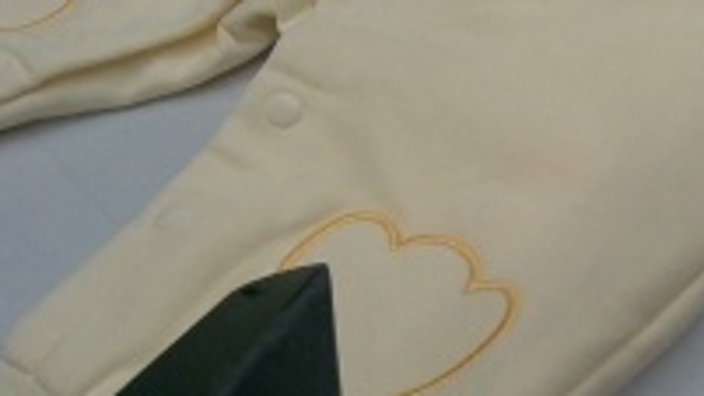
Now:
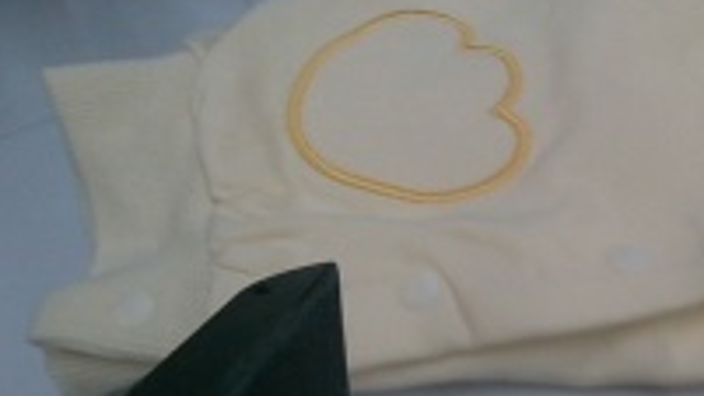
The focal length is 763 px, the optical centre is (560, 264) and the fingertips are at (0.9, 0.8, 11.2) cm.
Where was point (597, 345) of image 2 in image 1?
[128, 72]
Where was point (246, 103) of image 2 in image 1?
out of view
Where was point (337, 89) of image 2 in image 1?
out of view
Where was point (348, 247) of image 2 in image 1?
out of view
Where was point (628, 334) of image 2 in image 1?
[148, 60]
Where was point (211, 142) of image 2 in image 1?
out of view
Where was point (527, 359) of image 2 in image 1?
[78, 87]
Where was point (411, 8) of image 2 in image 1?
out of view
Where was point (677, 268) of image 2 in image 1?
[177, 18]
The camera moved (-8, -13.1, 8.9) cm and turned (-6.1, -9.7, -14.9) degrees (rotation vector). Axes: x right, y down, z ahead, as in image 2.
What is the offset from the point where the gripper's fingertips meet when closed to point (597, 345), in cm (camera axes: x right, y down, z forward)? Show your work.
Same point in image 1: (128, 72)
Lens distortion: small
Corrected for the turn = (128, 72) rotated by (6.1, 9.7, 14.9) degrees = (341, -86)
Disparity in y = -86 - 345 = -431 px
Pixels from centre = -86 - 264 = -350 px
Depth = (focal length · move down - pixels from centre · move ahead) / disparity = (763 · (-13.1) - (-350) · 8.9) / (-431) = (-9995.3 - (-3115)) / (-431) = -6880.3 / (-431) = 16.0 cm
Right of the camera = (x - centre x) · depth / focal length = (597 - 560) · 16.0 / 763 = 0.8 cm
Down from the camera = (y - centre y) · depth / focal length = (345 - 264) · 16.0 / 763 = 1.7 cm
From the fingertips = (right, down, depth) - fingertips = (0.8, 1.7, 16.0) - (0.9, 0.8, 11.2) = (-0.1, 0.9, 4.8) cm
Would the fingertips close on that exact spot? no
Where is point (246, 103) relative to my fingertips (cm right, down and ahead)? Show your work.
Same point in image 1: out of view, so can't triangulate
Depth ≈ 18.2 cm
Right of the camera = (x - centre x) · depth / focal length = (246 - 560) · 18.2 / 763 = -7.5 cm
Down from the camera = (y - centre y) · depth / focal length = (103 - 264) · 18.2 / 763 = -3.8 cm
From the fingertips = (right, down, depth) - fingertips = (-7.5, -3.8, 18.2) - (0.9, 0.8, 11.2) = (-8.4, -4.6, 7.0) cm
Would the fingertips close on that exact spot? no
